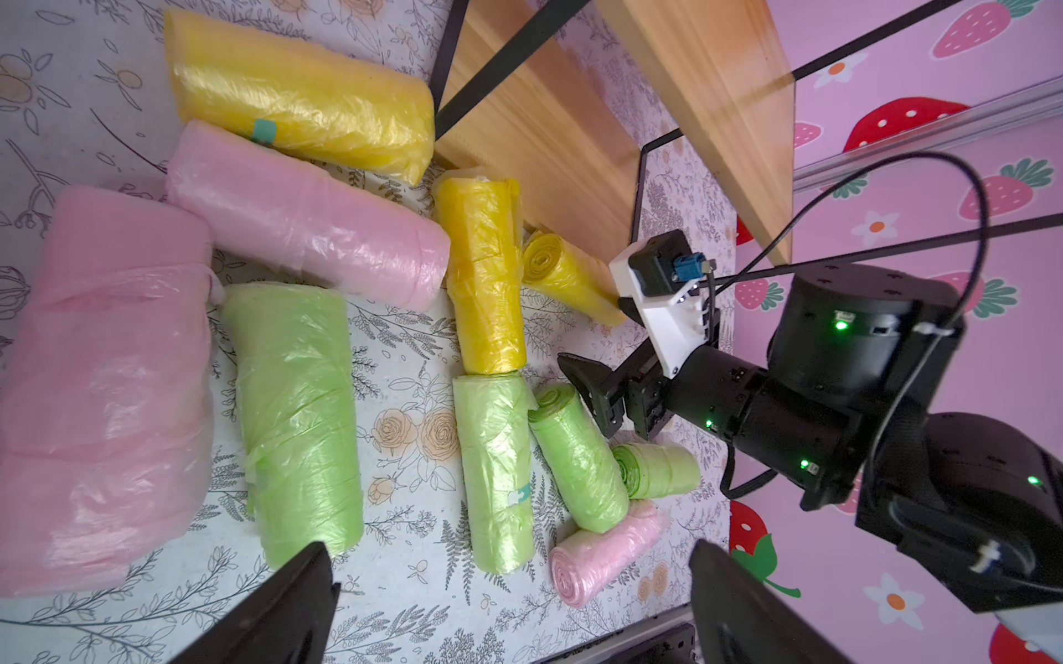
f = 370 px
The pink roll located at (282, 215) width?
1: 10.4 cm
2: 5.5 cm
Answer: 2
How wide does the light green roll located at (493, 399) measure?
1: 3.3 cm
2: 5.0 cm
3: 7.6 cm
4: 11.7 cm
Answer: 2
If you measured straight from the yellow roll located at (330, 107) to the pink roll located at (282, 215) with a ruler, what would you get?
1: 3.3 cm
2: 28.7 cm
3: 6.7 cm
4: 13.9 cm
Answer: 3
